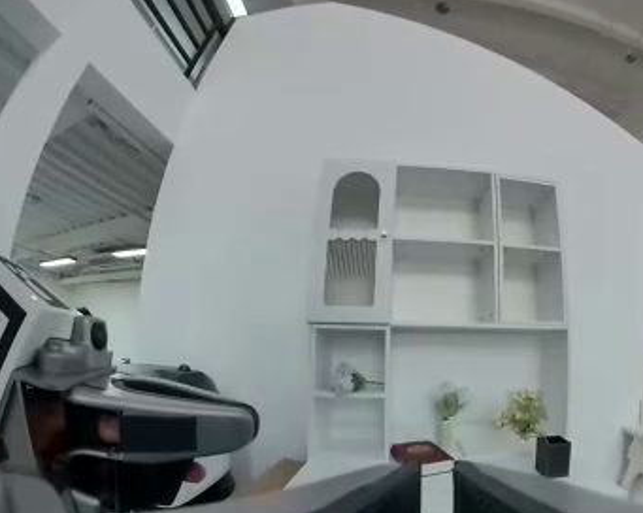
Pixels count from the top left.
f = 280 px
<question>Estimate the distance from the camera to the spot at pixel (427, 415). Tell me briefly.</question>
<answer>I'd estimate 103.9 centimeters.</answer>
<question>Using depth, how far is the spot at pixel (553, 297) from the red book at pixel (417, 455)? Tell me briefly.</question>
<answer>84.4 centimeters or so.</answer>
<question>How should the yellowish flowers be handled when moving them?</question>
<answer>Hold them gently by the base or stems so the blooms don't get crushed.</answer>
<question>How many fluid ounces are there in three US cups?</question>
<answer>There are 24 US fluid ounces in three US cups.</answer>
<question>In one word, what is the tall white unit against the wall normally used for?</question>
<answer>Storage</answer>
<question>Who's closer to the camera, the spot at pixel (549, 110) or the red book at pixel (417, 455)? Tell me briefly.</question>
<answer>The red book at pixel (417, 455) is closer.</answer>
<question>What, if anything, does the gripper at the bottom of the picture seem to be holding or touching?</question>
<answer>Apparently a dark red book-like object</answer>
